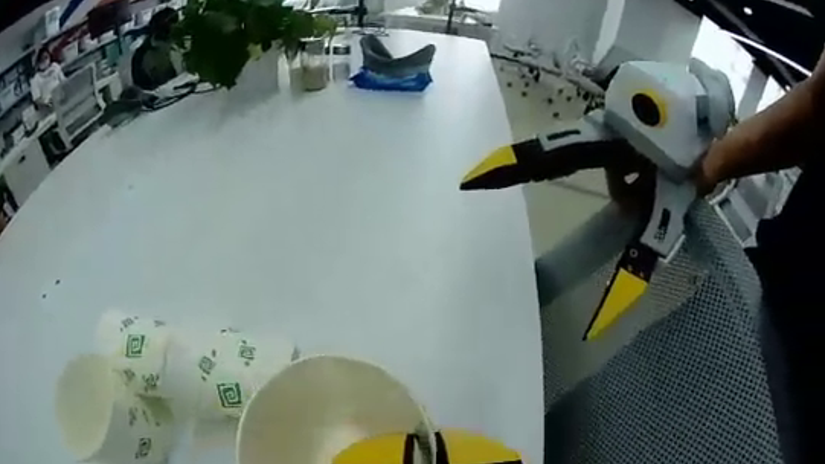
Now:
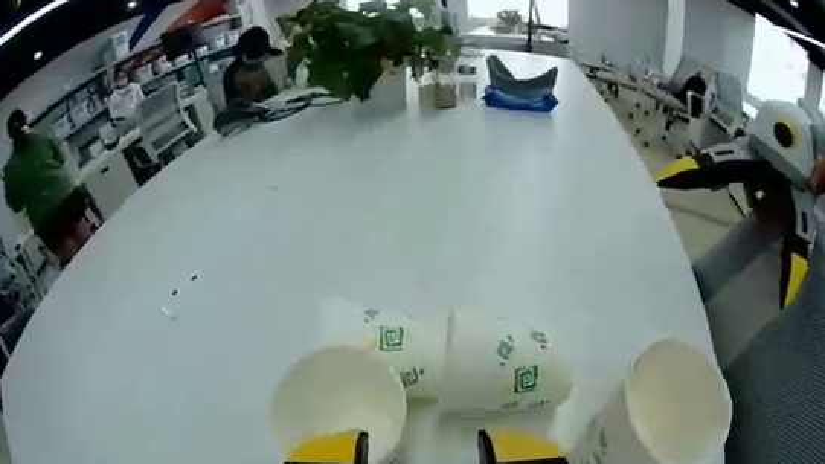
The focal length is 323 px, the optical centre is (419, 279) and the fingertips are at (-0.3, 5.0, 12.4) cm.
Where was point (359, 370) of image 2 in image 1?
[104, 376]
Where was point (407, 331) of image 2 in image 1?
[148, 339]
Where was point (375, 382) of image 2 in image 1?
[117, 388]
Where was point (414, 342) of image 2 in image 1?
[150, 350]
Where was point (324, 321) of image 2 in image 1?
[97, 328]
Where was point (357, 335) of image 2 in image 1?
[112, 342]
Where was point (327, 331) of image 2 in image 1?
[95, 339]
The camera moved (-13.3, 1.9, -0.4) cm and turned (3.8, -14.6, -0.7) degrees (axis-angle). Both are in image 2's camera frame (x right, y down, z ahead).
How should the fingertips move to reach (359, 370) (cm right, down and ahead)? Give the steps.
In image 1: (104, 376)
Lens distortion: too large to triangulate
Depth by eye ≈ 16.5 cm
Right of the camera ≈ -3.2 cm
Down from the camera ≈ 4.8 cm
Offset = (right, down, depth) - fingertips = (-3.2, 4.8, 16.5) - (-0.3, 5.0, 12.4) = (-2.9, -0.2, 4.1) cm
Would closing now pinch that exact spot? no
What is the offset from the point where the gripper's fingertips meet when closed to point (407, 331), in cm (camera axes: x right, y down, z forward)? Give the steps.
In image 1: (148, 339)
Lens distortion: too large to triangulate
Depth by eye ≈ 20.3 cm
Right of the camera = (x - centre x) * depth / focal length = (407 - 419) * 20.3 / 323 = -0.8 cm
Down from the camera = (y - centre y) * depth / focal length = (331 - 279) * 20.3 / 323 = 3.3 cm
Offset = (right, down, depth) - fingertips = (-0.8, 3.3, 20.3) - (-0.3, 5.0, 12.4) = (-0.5, -1.7, 7.9) cm
Would closing now pinch that exact spot? no
